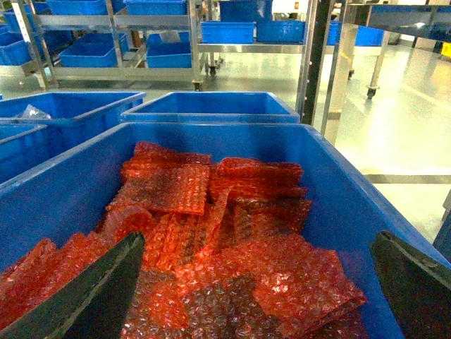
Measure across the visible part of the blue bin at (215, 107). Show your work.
Actual span: about 34.7 cm
Endpoints: (135, 107), (288, 107)
Span in the image = 288 - 135 = 153 px
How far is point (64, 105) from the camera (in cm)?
97.7
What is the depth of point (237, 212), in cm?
40.9
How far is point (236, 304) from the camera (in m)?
0.23
